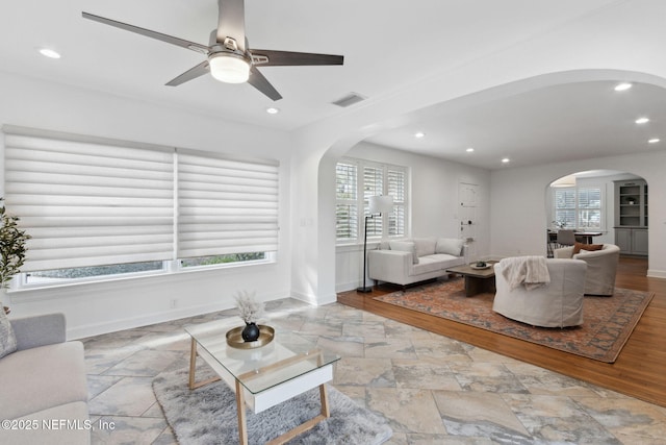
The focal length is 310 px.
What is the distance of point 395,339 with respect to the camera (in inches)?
127

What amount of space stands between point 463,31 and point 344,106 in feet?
5.57

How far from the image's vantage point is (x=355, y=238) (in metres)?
5.57

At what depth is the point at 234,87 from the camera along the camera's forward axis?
10.4ft

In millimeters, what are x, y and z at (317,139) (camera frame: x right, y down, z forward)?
(-214, -1178, 4348)

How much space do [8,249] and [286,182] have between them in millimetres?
3126

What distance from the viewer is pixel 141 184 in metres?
3.53

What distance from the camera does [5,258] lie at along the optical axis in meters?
2.55

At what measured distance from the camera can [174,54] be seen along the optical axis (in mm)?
2580

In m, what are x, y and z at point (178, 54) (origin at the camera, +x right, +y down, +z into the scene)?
(-1.30, -1.41, 2.58)

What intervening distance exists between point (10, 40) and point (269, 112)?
2278 mm

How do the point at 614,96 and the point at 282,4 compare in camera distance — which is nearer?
the point at 282,4

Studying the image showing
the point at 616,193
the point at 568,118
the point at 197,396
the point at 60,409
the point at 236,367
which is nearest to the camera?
the point at 60,409

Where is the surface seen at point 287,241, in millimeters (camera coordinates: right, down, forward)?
(-717, 297, 4863)

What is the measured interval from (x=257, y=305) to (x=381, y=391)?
44.2 inches

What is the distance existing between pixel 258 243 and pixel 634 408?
13.3 ft

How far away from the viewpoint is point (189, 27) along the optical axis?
221 centimetres

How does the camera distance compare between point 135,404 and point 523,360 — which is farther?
point 523,360

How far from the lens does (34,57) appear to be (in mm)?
2621

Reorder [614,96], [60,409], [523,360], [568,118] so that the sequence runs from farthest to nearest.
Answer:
[568,118] > [614,96] > [523,360] > [60,409]

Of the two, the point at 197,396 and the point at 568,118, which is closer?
the point at 197,396

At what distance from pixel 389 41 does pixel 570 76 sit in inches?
53.1

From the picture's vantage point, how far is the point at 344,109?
12.6 feet
